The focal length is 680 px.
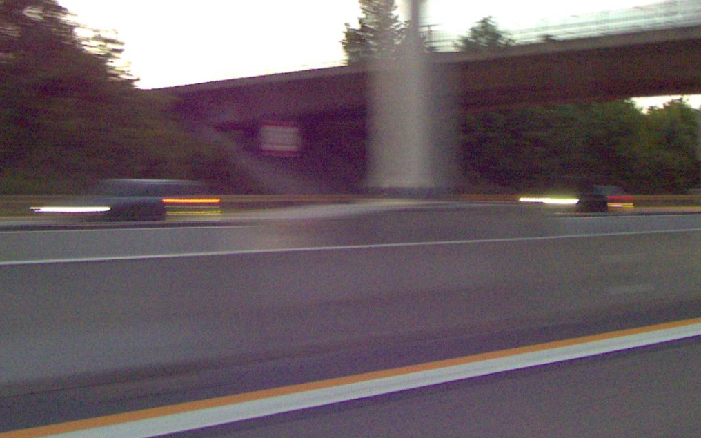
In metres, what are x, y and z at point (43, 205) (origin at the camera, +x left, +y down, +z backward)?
(13.70, -0.56, -29.28)

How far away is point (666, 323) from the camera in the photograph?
732 cm

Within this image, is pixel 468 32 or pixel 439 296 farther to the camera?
pixel 468 32

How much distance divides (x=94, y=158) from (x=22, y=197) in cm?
818

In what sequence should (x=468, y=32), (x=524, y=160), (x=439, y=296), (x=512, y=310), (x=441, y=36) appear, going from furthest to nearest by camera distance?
(x=524, y=160)
(x=468, y=32)
(x=441, y=36)
(x=512, y=310)
(x=439, y=296)

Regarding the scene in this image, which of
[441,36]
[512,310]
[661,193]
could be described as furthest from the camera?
[661,193]

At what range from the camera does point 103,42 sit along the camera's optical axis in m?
36.5

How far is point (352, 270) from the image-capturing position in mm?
6140

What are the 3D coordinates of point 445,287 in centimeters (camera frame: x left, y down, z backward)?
(-90, 63, -675)

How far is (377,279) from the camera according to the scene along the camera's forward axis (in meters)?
6.28

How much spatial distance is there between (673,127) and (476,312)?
59.9m

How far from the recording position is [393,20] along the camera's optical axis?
29.9 feet

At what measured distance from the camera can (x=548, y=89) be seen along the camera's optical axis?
38.8 m

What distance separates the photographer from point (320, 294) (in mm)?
5921

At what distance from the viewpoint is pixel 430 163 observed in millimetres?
9210

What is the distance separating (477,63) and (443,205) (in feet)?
81.2

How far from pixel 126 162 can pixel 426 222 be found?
28970mm

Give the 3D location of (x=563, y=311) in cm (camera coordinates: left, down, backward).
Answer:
(-224, 93, -751)

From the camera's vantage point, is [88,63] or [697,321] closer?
[697,321]

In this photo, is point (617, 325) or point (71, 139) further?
point (71, 139)

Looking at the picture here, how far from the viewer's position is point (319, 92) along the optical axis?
38.2 meters

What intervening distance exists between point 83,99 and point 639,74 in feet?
90.0

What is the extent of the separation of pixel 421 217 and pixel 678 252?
3.37 m
